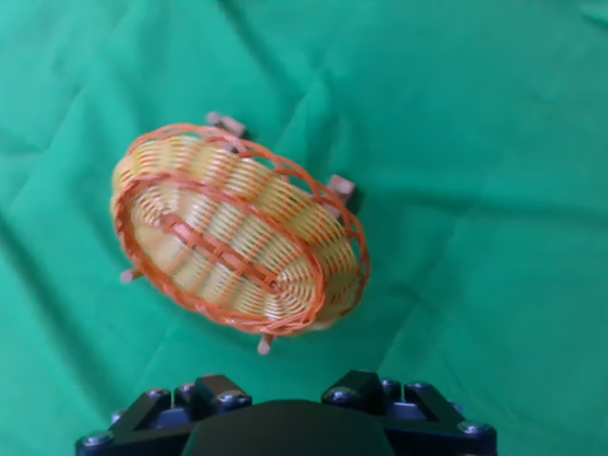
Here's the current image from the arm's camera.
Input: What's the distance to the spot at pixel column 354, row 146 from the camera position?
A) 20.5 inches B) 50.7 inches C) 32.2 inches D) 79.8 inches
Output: A)
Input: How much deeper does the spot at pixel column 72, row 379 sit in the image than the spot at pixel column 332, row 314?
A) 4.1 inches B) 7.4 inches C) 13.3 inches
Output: A)
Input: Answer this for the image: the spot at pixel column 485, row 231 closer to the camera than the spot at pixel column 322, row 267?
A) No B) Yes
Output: A)
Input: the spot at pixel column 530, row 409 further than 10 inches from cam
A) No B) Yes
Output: B)
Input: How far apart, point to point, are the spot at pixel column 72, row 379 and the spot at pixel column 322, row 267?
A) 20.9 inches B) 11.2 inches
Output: B)
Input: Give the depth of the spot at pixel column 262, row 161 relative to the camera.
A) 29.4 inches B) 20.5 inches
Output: B)
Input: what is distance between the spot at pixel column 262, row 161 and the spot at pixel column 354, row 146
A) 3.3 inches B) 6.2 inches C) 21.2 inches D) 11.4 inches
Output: A)
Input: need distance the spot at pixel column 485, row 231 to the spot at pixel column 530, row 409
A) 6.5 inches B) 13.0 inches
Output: A)
